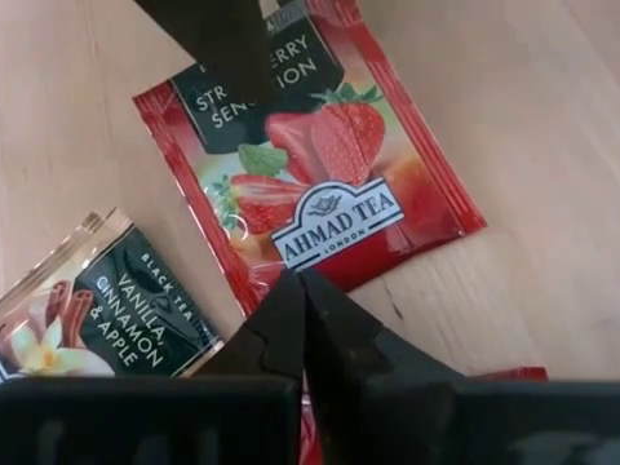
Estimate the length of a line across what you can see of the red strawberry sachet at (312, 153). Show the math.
True size ≈ 6.0 cm
Edges: (195, 215), (411, 102)
Size in the image = √((411 − 195)² + (215 − 102)²) = 244 px
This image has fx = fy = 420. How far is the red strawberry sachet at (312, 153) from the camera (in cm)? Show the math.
Depth = focal length × true size ÷ size in the image = 420 × 6.0 ÷ 244 = 10.3 cm
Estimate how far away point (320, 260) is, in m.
0.10
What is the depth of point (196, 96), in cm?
11.5
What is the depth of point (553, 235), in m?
0.09
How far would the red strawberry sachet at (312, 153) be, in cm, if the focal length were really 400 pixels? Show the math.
Depth = focal length × true size ÷ size in the image = 400 × 6.0 ÷ 244 = 9.8 cm
